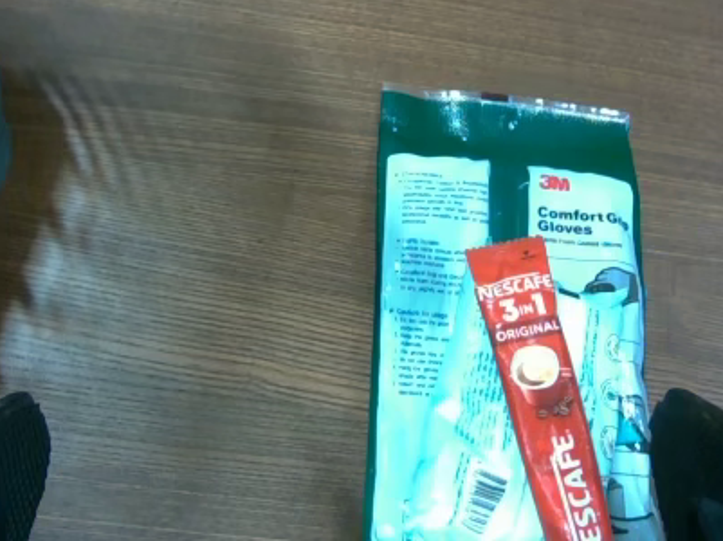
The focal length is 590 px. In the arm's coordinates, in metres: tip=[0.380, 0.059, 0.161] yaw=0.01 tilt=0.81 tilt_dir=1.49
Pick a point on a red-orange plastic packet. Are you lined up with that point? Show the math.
Red-orange plastic packet: pixel (509, 264)
Where the gripper would land, going straight down: (311, 429)
Error right in the image ≈ 0.077 m
Error up in the image ≈ 0.063 m
Image right, in the arm's axes = (cos(yaw), sin(yaw)) = (cos(0.01), sin(0.01)) = (1.000, 0.010)
Image up, in the arm's axes = (-sin(yaw), cos(yaw)) = (-0.010, 1.000)
Move = error right × image right + error up × image up = 0.077 × (1.000, 0.010) + 0.063 × (-0.010, 1.000) = (0.076, 0.064) m
Target = tip + move = (0.380, 0.059) + (0.076, 0.064) = (0.456, 0.123) m
Distance to move = √(0.076² + 0.064²) = 0.099 m
Lined up (within 0.02 m)? 0.099 ≥ 0.02, so no
